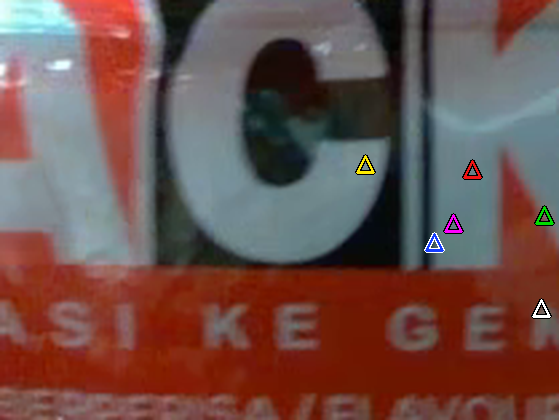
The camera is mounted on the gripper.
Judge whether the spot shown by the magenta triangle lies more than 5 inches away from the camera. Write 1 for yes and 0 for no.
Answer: 0
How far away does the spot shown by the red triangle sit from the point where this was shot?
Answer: Roughly 2.2 inches.
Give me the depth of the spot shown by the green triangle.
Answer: Roughly 2.2 inches.
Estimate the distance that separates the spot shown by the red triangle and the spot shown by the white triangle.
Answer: Roughly 0.4 inches.
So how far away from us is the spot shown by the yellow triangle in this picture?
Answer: Roughly 2.2 inches.
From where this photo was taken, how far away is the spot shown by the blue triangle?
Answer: Roughly 2.2 inches.
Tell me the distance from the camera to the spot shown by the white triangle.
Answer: Roughly 2.2 inches.
